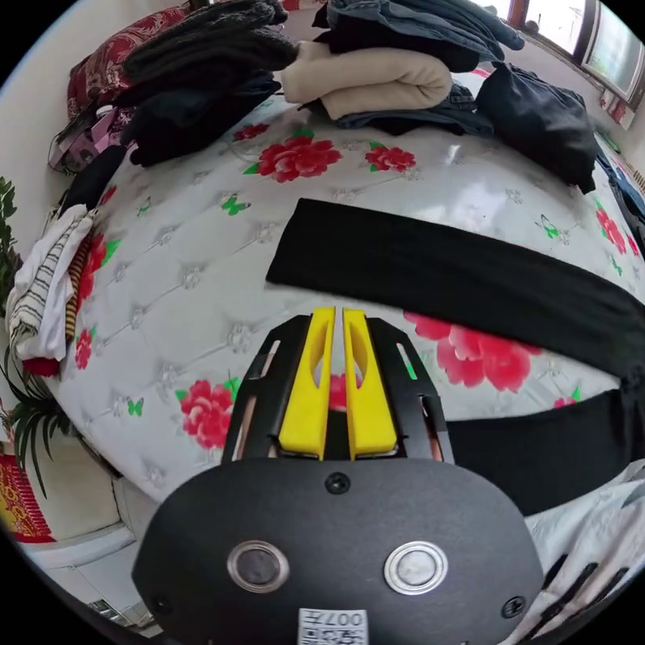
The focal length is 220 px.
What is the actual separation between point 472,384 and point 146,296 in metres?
0.427

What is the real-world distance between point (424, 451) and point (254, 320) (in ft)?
0.696

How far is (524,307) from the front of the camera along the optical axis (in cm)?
19.3

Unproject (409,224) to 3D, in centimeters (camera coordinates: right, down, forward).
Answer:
(10.5, -11.9, 24.2)

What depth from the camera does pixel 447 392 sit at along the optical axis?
19.0 centimetres

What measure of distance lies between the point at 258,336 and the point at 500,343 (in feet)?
0.854

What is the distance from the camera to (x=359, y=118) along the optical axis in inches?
11.26

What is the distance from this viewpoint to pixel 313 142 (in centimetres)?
31.2

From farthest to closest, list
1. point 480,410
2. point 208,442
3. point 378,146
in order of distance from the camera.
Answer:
point 378,146 > point 208,442 > point 480,410

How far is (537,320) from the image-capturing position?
0.610ft

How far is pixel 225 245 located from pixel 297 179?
5.60 inches

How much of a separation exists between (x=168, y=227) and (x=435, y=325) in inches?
16.33

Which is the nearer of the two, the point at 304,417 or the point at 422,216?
the point at 304,417

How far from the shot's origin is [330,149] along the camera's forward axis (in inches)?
11.81

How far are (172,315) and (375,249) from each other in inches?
10.44

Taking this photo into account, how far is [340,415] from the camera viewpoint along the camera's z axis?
201 millimetres

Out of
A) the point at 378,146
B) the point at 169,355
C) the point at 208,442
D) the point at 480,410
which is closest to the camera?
the point at 480,410

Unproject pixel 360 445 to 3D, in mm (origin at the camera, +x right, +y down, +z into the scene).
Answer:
(11, 38, 62)

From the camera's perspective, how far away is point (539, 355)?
0.179 m

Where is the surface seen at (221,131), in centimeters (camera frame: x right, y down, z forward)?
(-23.4, -41.0, 35.1)

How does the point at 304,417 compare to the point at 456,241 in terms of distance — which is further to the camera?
the point at 456,241

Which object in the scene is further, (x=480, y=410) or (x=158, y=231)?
(x=158, y=231)

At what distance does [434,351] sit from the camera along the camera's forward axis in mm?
202
